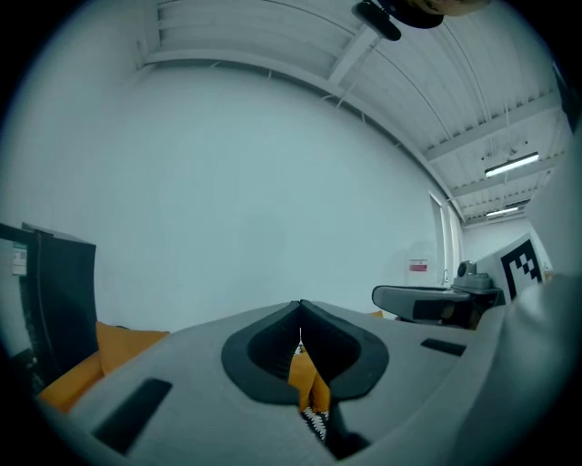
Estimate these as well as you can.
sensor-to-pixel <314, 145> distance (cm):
84.9
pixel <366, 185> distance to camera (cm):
97.8
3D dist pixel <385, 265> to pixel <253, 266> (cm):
94.2
